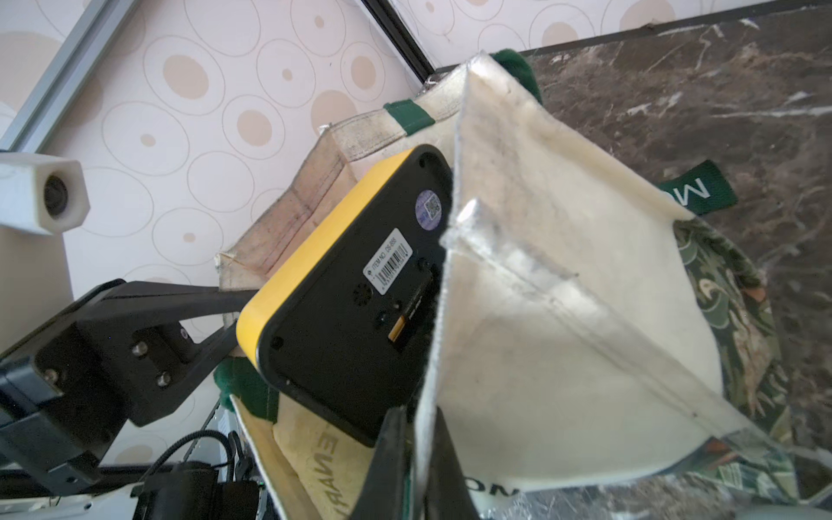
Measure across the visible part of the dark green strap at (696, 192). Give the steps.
True span ≈ 3.7 cm
Endpoints: (686, 172), (707, 213)
Span in pixels = √((707 - 686)² + (213 - 172)²) = 46 px
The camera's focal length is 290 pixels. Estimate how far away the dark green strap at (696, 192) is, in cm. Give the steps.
Depth = focal length × true span / span in pixels = 290 × 3.7 / 46 = 23.3 cm
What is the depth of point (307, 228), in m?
0.213
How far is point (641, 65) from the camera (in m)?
0.320
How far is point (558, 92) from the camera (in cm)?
38.0
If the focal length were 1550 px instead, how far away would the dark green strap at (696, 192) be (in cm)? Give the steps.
Depth = focal length × true span / span in pixels = 1550 × 3.7 / 46 = 124.7 cm
